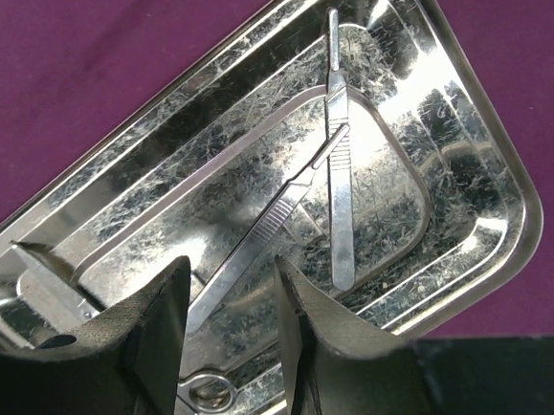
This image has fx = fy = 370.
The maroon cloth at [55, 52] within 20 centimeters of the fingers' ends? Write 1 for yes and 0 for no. 1
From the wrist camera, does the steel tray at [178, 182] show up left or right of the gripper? Left.
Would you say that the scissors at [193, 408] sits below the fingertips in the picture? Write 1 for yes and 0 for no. 1.
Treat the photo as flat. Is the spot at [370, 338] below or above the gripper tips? Below.
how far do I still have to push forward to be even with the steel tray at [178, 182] 3.6 centimeters.
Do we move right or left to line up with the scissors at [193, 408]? Left.
